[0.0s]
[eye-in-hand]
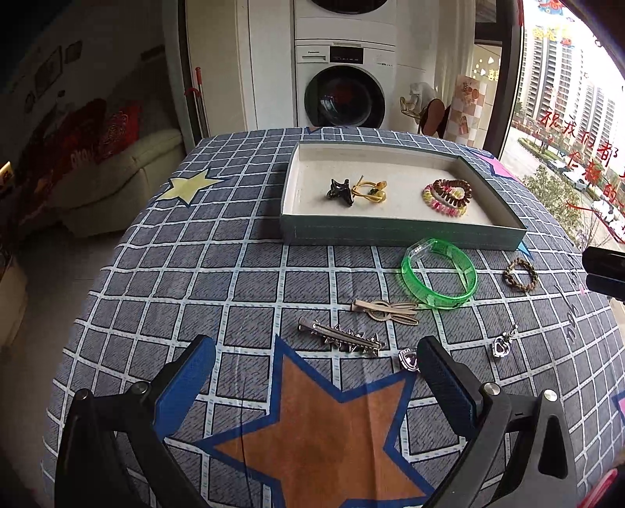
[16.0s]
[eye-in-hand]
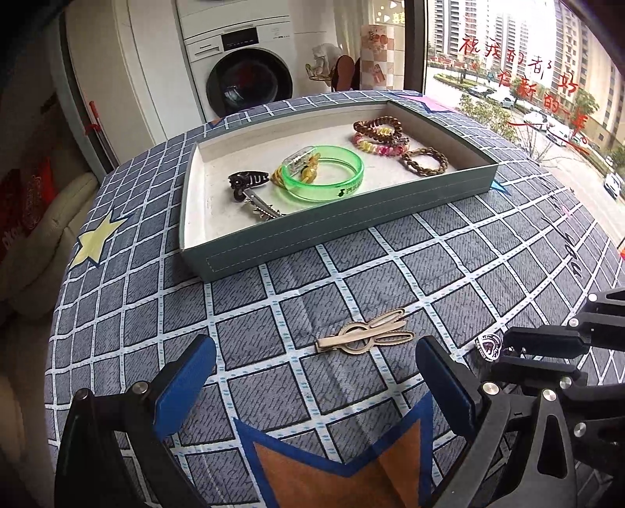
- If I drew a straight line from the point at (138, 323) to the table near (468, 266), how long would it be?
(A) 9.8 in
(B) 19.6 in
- (A) 9.8 in
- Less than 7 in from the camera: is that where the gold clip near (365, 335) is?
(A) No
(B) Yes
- (B) Yes
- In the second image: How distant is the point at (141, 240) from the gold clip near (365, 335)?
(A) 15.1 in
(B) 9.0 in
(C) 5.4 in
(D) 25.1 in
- (B) 9.0 in
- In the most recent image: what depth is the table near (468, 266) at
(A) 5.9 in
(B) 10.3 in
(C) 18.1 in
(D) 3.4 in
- (A) 5.9 in
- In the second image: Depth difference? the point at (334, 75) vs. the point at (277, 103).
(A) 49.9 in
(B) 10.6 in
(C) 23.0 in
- (C) 23.0 in
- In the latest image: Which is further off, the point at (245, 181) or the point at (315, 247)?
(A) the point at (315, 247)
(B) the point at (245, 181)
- (B) the point at (245, 181)
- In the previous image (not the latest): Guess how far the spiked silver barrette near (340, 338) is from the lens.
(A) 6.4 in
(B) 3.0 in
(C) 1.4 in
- (A) 6.4 in
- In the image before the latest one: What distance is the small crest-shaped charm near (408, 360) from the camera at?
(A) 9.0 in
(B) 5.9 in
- (B) 5.9 in
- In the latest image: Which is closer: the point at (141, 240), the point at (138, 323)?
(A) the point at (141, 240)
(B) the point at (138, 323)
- (B) the point at (138, 323)
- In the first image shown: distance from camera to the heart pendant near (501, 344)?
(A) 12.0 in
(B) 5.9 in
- (B) 5.9 in
